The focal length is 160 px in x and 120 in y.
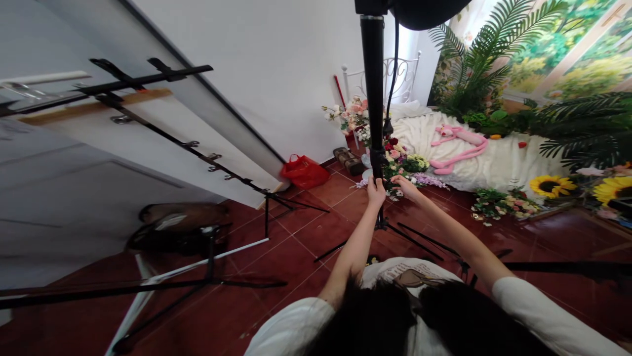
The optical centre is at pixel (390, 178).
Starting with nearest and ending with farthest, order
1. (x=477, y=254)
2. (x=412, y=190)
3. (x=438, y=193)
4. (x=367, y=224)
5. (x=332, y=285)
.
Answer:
(x=332, y=285) → (x=477, y=254) → (x=367, y=224) → (x=412, y=190) → (x=438, y=193)

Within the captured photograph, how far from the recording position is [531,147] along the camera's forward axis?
1.99 metres

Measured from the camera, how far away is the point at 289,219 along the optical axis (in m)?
1.66

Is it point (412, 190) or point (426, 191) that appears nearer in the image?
point (412, 190)

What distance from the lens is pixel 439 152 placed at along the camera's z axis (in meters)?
1.85

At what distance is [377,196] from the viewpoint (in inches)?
18.41

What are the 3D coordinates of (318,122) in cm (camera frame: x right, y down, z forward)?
(-79.7, -81.4, 173.9)

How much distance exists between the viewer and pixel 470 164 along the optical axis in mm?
1710

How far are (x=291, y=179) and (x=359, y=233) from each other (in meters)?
1.91

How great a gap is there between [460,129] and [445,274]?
2.05 metres

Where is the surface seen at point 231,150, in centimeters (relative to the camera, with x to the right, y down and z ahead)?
(-93.9, -21.3, 92.8)

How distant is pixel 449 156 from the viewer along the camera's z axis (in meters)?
1.77

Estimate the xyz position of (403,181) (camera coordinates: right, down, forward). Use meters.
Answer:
(0.043, 0.013, 0.521)

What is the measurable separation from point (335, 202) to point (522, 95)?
282.3 cm

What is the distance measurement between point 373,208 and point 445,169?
4.626ft

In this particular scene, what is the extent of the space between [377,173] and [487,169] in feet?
5.34

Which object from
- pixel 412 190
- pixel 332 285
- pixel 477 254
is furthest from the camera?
pixel 412 190

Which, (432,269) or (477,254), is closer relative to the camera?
(477,254)

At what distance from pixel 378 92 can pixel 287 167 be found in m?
1.90

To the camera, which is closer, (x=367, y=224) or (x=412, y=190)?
(x=367, y=224)

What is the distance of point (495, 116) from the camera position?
6.451 ft

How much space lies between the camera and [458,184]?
6.079 feet

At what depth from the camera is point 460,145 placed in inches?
76.65
